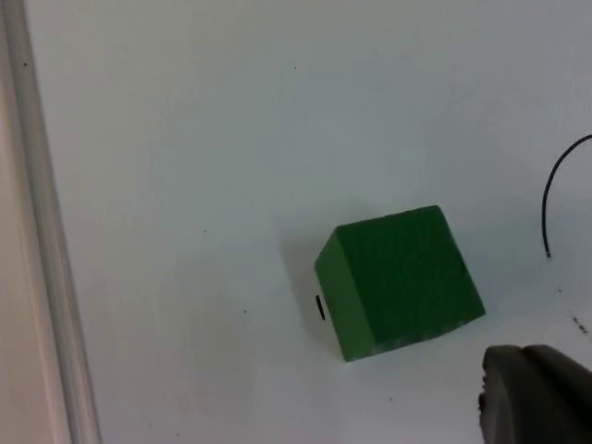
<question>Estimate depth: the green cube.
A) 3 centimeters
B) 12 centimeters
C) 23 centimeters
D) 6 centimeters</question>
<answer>C</answer>
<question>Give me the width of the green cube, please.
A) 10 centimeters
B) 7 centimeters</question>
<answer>B</answer>
